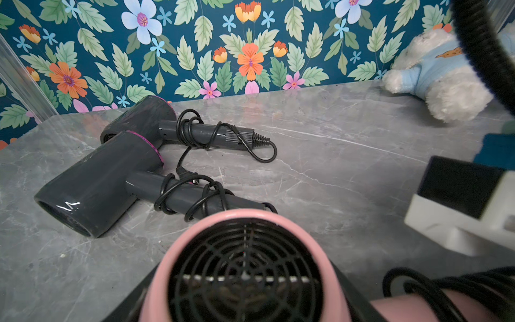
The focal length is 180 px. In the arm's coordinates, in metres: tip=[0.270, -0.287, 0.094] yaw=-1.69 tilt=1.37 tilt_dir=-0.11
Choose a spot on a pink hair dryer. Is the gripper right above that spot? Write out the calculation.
Pink hair dryer: at (281, 273)
Spot straight below the gripper: (253, 313)
Gap right in the picture: about 0.015 m
Gap up in the picture: about -0.012 m (measured parallel to the ground, though from here the point appears above the landing spot)
Picture right, in the arm's axes = (cos(yaw), sin(yaw)) = (cos(-1.69), sin(-1.69)) = (-0.119, -0.993)
Picture up, in the arm's axes = (-sin(yaw), cos(yaw)) = (0.993, -0.119)
Move = gap right * picture right + gap up * picture up = 0.015 * (-0.119, -0.993) + (-0.012) * (0.993, -0.119) = (-0.014, -0.013) m
Target = tip + move = (0.270, -0.287) + (-0.014, -0.013) = (0.256, -0.300) m
Distance to move = sqrt((-0.014)^2 + (-0.013)^2) = 0.019 m
Lined up (within 0.02 m)? 0.019 < 0.02, so yes
